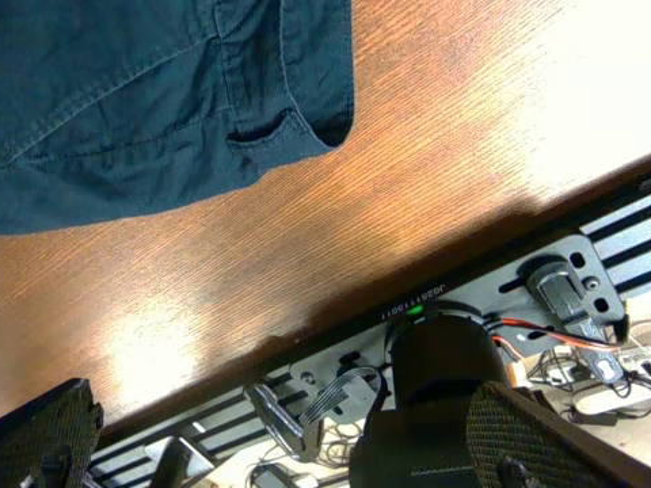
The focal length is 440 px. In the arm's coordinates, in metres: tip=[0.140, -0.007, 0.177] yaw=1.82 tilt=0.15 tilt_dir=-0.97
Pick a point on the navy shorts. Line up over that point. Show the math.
Navy shorts: at (56, 114)
Going straight down, the gripper lands at: (329, 155)
Error right in the image ≈ -0.167 m
Error up in the image ≈ 0.021 m
Image right, in the arm's axes = (cos(yaw), sin(yaw)) = (cos(1.82), sin(1.82)) = (-0.247, 0.969)
Image up, in the arm's axes = (-sin(yaw), cos(yaw)) = (-0.969, -0.247)
Move = error right * image right + error up * image up = -0.167 * (-0.247, 0.969) + 0.021 * (-0.969, -0.247) = (0.021, -0.167) m
New position = tip + move = (0.140, -0.007) + (0.021, -0.167) = (0.161, -0.174) m
Length of the move = sqrt(0.021^2 + (-0.167)^2) = 0.168 m
Lined up before the move (within 0.02 m)? 0.168 >= 0.02, so no
